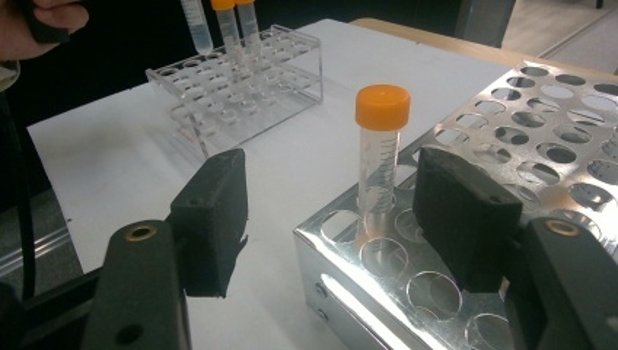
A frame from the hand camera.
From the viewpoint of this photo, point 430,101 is 0.357 m away.
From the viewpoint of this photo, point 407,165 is 0.173 m away.
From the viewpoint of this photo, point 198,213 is 0.071 m away.
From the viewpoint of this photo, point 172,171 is 0.299 m away.
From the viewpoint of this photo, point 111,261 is 0.060 m away.
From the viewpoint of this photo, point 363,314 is 0.136 m away.
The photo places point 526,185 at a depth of 0.154 m.
